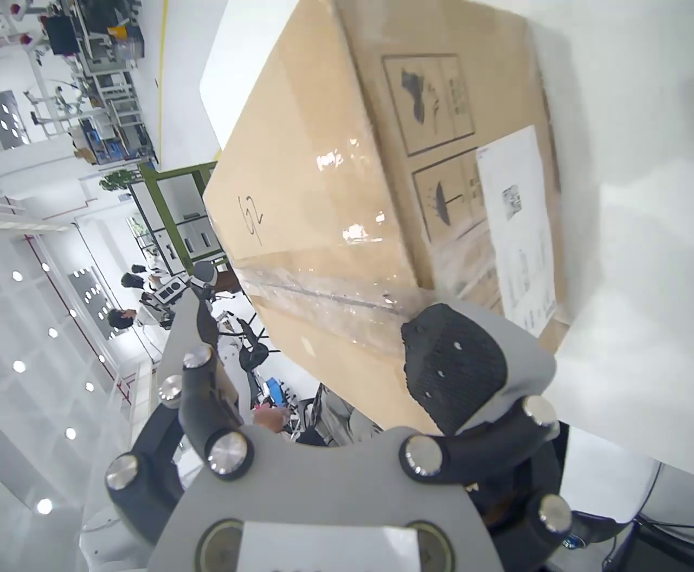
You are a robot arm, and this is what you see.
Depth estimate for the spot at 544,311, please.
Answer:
Roughly 17.4cm
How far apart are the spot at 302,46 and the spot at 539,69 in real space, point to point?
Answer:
Roughly 16.6cm
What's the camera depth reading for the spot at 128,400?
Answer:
Roughly 535.3cm
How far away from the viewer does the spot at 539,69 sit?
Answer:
Roughly 15.3cm
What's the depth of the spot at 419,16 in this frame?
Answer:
Roughly 8.9cm
